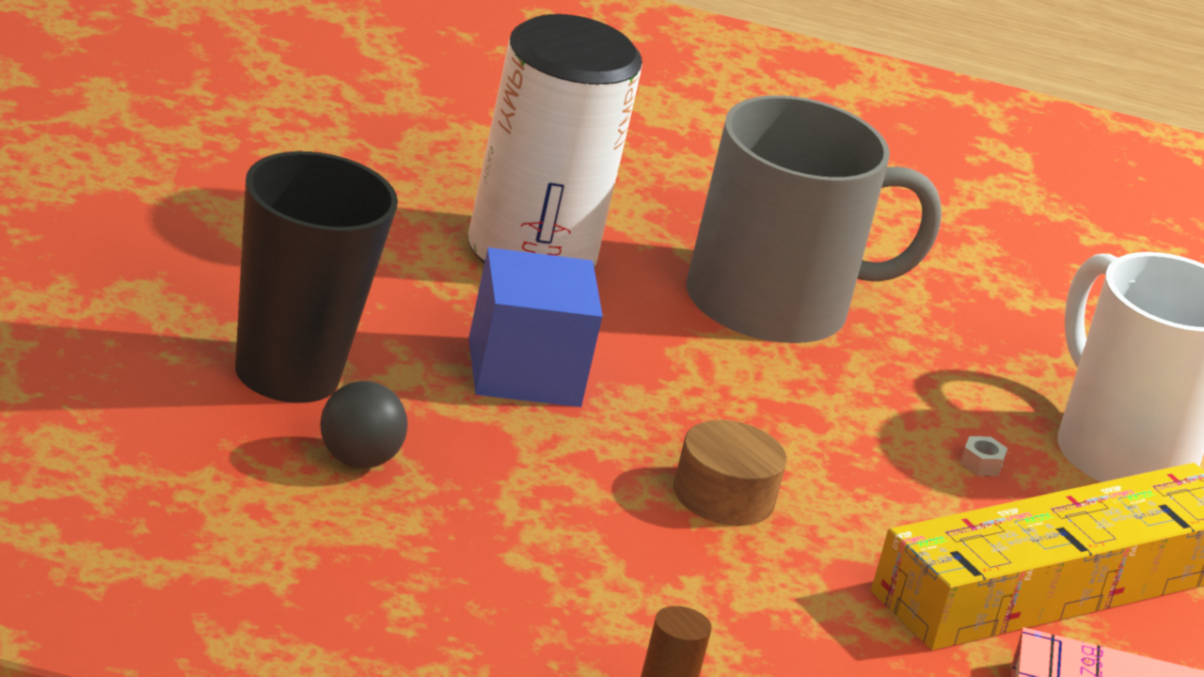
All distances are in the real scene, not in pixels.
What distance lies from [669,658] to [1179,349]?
363mm

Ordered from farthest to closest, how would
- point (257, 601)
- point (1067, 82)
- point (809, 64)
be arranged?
point (1067, 82)
point (809, 64)
point (257, 601)

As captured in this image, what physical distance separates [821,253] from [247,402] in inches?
12.03

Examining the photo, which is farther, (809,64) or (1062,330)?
(809,64)

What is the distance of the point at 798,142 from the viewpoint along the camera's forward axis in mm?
2143

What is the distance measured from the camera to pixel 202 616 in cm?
181.7

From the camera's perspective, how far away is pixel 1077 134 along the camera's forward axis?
2.370 metres

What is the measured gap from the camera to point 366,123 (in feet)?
7.278

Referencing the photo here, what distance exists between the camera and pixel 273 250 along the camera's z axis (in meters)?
1.928

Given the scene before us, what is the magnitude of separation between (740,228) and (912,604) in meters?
0.258

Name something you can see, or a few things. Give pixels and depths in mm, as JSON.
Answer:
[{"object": "cup", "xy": [307, 270], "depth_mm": 1928}, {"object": "ball", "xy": [363, 424], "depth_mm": 1914}]

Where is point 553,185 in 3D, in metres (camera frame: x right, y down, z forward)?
(-0.024, -0.075, 2.077)

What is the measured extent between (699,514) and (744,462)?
32 mm

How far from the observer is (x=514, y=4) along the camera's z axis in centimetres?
237.0

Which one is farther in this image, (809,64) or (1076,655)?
(809,64)

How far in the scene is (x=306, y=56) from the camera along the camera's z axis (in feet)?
7.441

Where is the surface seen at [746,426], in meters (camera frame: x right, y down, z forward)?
(0.067, 0.041, 1.985)

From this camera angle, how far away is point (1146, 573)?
1.964m
